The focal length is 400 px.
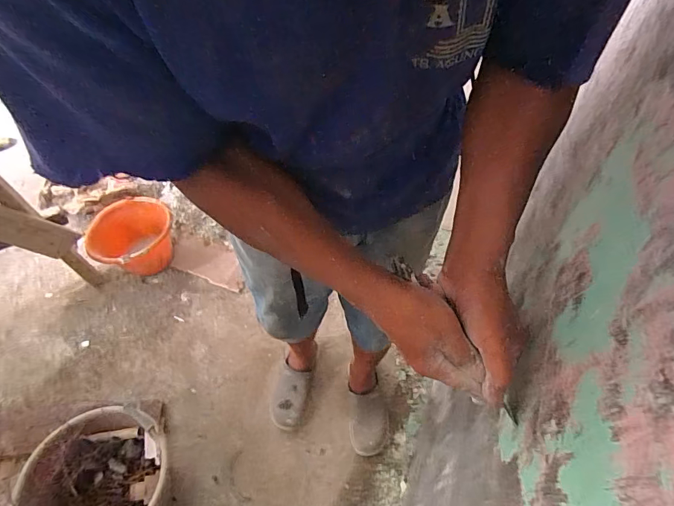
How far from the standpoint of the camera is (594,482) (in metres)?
0.225

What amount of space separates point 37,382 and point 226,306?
1.751 ft

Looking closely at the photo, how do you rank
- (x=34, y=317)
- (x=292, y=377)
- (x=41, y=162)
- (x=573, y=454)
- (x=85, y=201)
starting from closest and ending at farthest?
(x=573, y=454) → (x=41, y=162) → (x=292, y=377) → (x=34, y=317) → (x=85, y=201)

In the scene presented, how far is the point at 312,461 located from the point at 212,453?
0.257 metres

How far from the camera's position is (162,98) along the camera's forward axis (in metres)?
0.298

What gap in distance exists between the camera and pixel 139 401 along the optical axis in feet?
3.527

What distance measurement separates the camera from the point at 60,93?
26.0 cm

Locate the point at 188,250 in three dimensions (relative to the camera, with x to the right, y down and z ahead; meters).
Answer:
(-0.511, -0.009, 1.379)

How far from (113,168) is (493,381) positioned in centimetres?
36.7

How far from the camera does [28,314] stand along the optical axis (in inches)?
48.23

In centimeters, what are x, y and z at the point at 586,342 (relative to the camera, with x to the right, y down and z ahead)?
(18.0, 6.4, 29.0)

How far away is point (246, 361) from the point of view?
116.6 cm

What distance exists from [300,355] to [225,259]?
0.494 meters

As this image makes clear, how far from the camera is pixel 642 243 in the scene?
257 mm

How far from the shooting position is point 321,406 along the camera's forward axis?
1.089 metres

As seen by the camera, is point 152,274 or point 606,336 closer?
point 606,336

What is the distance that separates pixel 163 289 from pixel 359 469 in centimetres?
80.2

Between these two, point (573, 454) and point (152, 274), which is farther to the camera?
point (152, 274)

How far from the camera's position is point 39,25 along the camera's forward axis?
23.5 cm

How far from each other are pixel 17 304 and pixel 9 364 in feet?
0.657

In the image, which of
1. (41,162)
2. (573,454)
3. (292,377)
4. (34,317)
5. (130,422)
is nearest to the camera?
(573,454)

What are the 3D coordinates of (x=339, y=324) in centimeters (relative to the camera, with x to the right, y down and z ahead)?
(0.7, 21.7, 121.9)
